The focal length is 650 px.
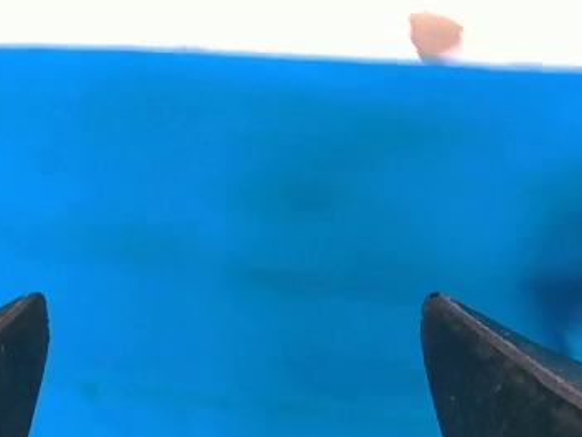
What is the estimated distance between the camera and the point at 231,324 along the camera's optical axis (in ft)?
0.743

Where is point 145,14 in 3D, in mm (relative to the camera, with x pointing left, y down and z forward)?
(47, -66, 207)

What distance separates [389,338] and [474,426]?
10.3cm

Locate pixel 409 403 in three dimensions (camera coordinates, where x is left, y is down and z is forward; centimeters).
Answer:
(-4.1, 6.4, 22.7)

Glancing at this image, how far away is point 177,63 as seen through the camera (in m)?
0.209

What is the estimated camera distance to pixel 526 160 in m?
0.206

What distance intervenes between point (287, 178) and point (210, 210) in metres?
0.028

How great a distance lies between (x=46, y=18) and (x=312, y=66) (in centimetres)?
8.9

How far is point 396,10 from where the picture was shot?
20.0 centimetres

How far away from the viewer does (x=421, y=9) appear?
0.199 metres

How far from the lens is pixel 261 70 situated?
0.207 meters

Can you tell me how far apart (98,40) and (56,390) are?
12.9cm

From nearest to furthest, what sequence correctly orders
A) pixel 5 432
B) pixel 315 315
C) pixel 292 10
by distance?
pixel 5 432, pixel 292 10, pixel 315 315

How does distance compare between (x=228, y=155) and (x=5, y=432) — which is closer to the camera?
(x=5, y=432)

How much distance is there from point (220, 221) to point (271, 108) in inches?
1.64

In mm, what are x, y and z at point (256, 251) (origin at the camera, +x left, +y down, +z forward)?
(12, 11, 220)

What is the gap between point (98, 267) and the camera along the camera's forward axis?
0.227m

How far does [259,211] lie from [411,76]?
0.211 ft

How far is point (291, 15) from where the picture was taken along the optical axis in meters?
0.203

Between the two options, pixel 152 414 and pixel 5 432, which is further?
pixel 152 414

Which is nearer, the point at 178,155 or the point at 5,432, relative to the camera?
the point at 5,432

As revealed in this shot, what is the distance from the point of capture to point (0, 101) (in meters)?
0.217

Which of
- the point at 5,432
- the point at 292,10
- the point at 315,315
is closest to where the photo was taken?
the point at 5,432
